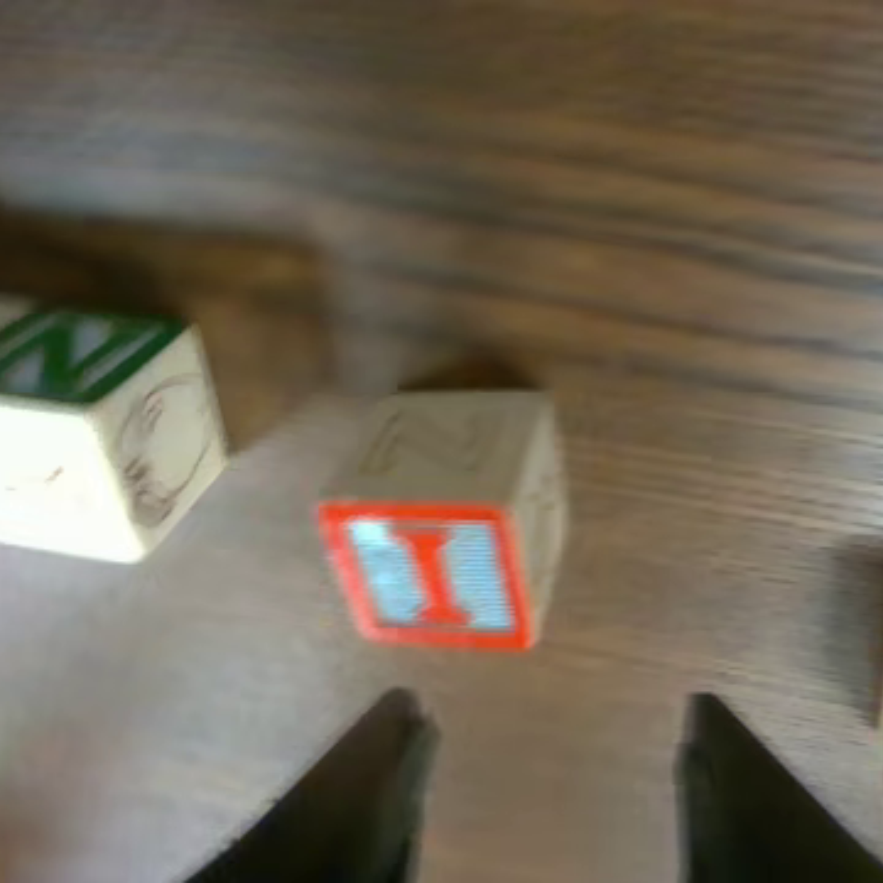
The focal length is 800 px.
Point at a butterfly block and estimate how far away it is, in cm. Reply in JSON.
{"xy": [442, 501], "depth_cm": 11.3}
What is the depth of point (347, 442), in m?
0.15
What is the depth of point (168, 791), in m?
0.24
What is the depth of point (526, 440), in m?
0.12
